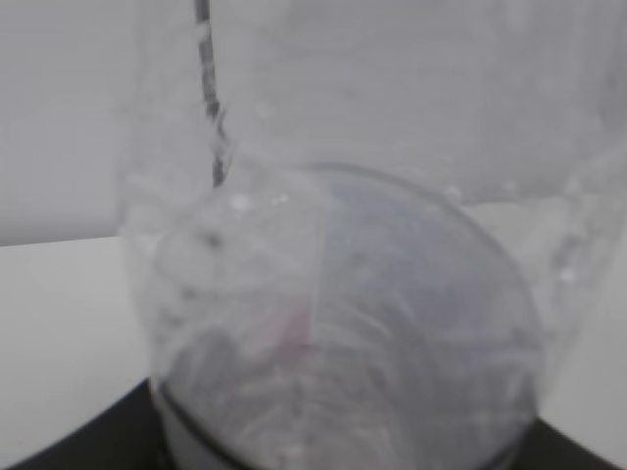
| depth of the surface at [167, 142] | 307 millimeters |
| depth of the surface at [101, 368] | 216 millimeters |
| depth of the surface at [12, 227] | 318 millimeters |
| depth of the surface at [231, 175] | 322 millimeters |
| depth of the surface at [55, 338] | 234 millimeters |
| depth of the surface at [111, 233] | 332 millimeters |
